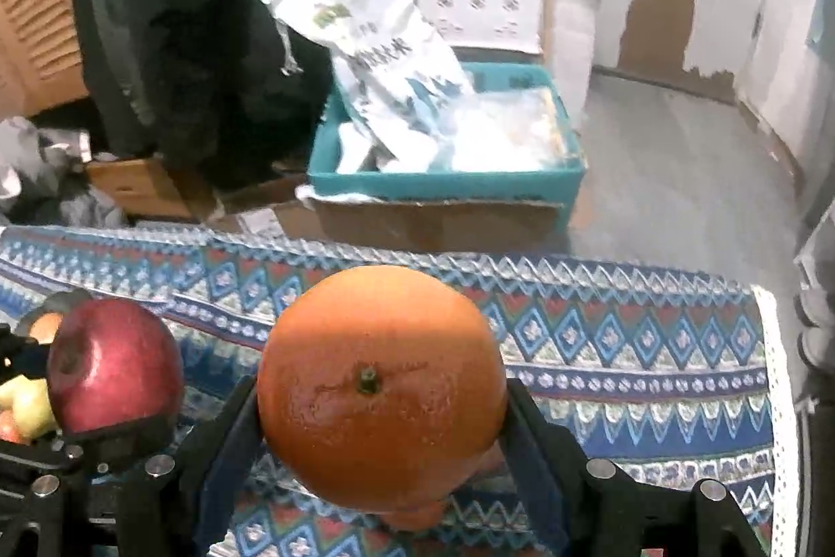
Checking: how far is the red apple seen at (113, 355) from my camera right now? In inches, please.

Roughly 5 inches from the viewpoint.

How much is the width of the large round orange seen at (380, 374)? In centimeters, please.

Approximately 6 centimeters.

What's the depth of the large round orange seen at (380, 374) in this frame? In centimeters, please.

Looks like 9 centimeters.

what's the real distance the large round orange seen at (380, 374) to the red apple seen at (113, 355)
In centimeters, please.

Close to 12 centimeters.

